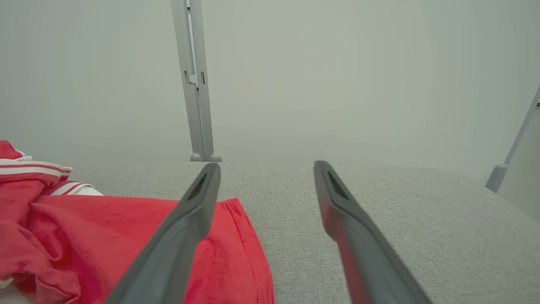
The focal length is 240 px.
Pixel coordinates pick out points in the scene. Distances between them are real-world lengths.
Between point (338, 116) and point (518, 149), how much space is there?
0.581m

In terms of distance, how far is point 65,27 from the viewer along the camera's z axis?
0.623 metres

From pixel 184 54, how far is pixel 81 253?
59.4 centimetres

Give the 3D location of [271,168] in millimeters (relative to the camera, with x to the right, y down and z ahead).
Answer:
(3, 31, 453)

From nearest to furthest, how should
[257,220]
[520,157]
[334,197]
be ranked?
[334,197], [257,220], [520,157]

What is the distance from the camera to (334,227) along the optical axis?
0.276ft

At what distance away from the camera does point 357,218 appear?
3.05 inches

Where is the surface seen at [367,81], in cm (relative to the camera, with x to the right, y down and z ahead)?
(27.7, -20.0, 68.1)

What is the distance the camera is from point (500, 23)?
2.010 ft

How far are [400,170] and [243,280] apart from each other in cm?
38.0

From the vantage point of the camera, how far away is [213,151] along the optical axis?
78.6 centimetres

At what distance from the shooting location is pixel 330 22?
0.620 metres

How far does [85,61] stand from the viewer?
0.663m

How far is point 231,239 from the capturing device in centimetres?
25.1

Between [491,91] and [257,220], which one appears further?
[491,91]

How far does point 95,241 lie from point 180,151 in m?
0.593

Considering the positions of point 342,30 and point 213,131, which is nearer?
point 342,30

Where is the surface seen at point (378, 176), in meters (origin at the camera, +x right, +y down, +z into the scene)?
(0.195, 0.043, 0.433)

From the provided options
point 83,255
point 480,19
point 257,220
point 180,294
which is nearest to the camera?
point 180,294

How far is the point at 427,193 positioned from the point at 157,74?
71.9 cm

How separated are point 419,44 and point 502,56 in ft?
0.780

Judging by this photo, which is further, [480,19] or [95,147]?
[95,147]

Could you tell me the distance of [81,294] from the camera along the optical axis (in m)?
0.184
